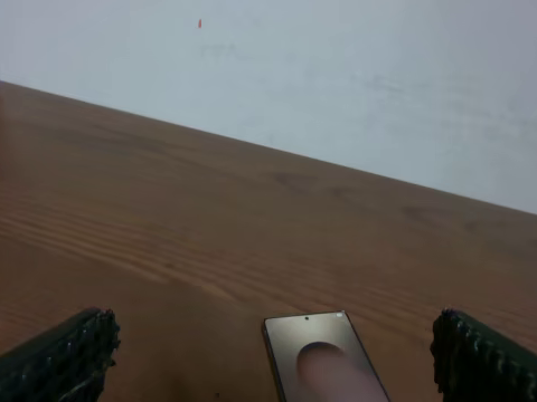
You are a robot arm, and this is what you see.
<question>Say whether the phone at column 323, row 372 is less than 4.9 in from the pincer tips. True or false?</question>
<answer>False</answer>
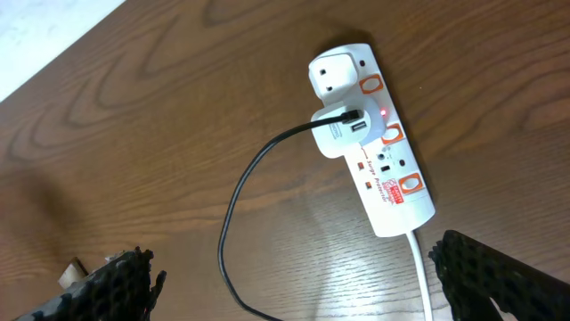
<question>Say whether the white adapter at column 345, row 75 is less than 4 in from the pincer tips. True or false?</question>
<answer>False</answer>
